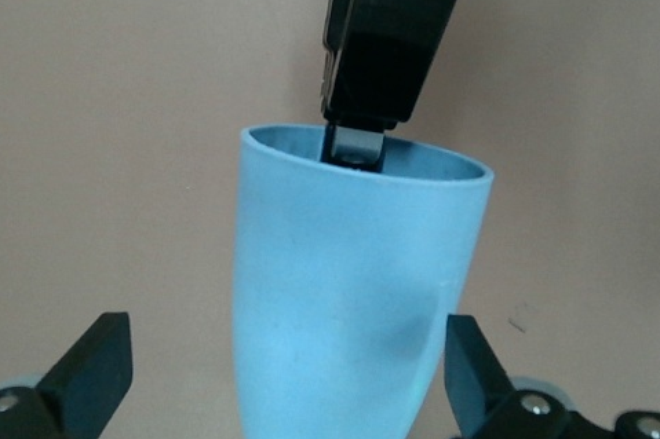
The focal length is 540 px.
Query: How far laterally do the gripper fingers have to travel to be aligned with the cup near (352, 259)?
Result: 2.0 centimetres right or so.
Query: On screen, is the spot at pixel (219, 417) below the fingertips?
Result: Yes.
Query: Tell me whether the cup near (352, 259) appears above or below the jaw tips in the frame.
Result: The cup near (352, 259) appears above the jaw tips in the frame.
